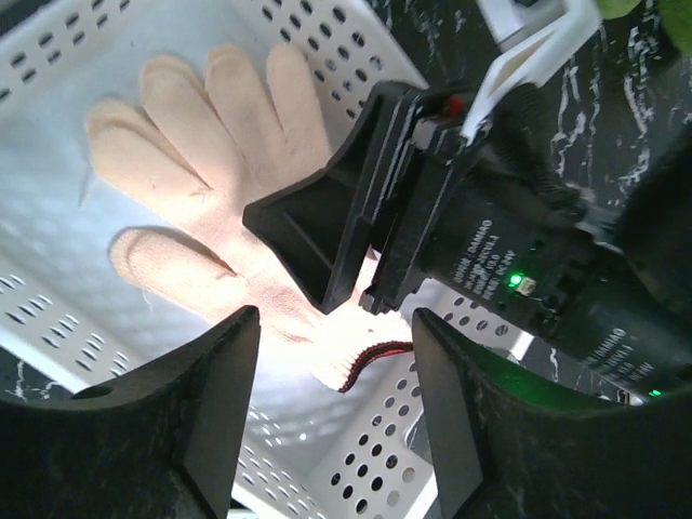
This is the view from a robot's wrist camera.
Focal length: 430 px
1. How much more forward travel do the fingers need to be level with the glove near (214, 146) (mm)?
124 mm
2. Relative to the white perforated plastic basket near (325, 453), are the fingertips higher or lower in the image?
higher
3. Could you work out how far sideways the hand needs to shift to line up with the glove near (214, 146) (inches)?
3 in left
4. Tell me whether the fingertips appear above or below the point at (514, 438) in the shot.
above
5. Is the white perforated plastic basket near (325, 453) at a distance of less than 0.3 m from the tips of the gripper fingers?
yep
